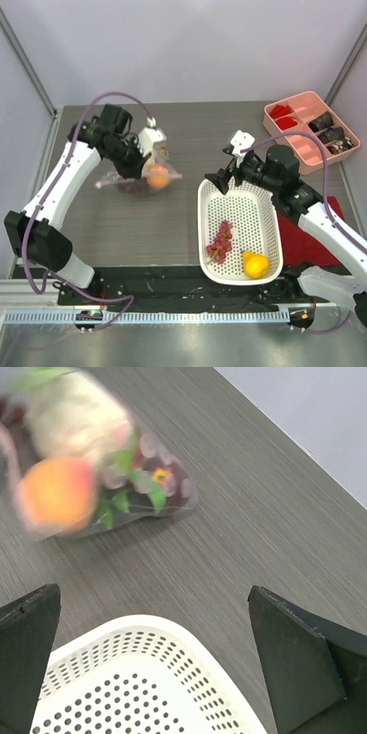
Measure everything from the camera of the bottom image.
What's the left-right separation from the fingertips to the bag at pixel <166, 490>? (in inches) Estimate: 0.4 inches right.
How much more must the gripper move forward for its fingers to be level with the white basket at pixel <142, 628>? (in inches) Approx. 2.7 inches.
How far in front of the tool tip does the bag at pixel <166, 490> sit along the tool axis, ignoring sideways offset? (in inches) That'd be 9.6 inches.
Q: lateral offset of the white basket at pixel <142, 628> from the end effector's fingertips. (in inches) 0.5 inches left, roughly.
